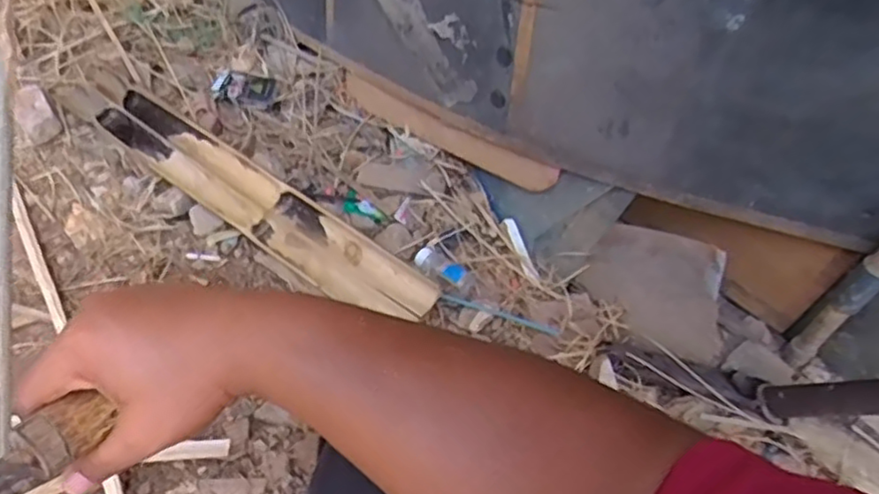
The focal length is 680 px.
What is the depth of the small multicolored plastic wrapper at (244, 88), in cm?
114.0
